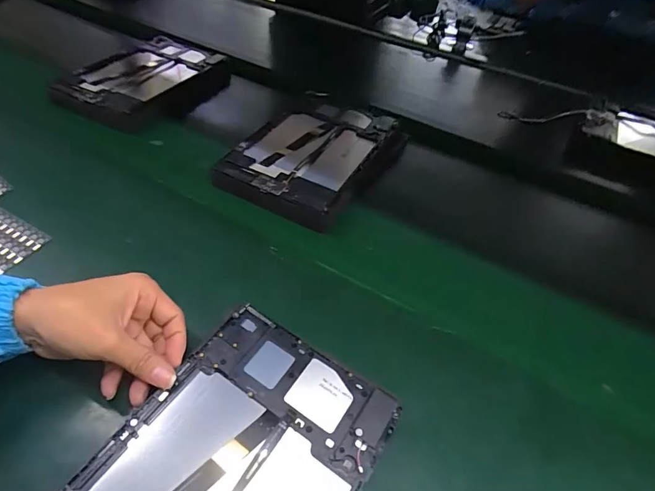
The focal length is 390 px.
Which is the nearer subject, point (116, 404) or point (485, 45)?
point (116, 404)

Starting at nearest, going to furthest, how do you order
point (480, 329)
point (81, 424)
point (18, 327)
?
point (18, 327) → point (81, 424) → point (480, 329)

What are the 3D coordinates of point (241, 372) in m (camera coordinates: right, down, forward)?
(-0.064, 0.095, 0.285)

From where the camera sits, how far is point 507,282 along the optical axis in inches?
15.85

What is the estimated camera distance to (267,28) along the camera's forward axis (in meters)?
0.987

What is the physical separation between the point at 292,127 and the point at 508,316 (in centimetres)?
34.5

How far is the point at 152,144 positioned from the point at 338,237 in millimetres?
280

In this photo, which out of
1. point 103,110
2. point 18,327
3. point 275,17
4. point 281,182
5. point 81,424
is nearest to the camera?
point 18,327

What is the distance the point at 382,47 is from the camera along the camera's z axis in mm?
903

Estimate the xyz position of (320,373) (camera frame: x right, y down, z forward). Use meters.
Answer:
(-0.006, 0.096, 0.292)

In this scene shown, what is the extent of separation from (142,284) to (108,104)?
0.356m

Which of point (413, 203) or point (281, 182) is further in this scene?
point (413, 203)

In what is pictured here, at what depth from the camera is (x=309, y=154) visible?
0.488 meters

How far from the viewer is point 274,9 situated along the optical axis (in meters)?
0.919

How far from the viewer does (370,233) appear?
1.416 feet

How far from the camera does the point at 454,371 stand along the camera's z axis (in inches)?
13.01

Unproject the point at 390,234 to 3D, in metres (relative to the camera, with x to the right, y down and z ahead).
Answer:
(0.067, -0.011, 0.432)

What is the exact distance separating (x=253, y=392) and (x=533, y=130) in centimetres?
61.7

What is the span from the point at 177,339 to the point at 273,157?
0.262 metres

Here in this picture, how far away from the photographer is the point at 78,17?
784 mm

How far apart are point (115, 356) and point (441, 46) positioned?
85.8 centimetres

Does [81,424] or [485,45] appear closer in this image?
[81,424]

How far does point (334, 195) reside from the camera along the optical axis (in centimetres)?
44.0
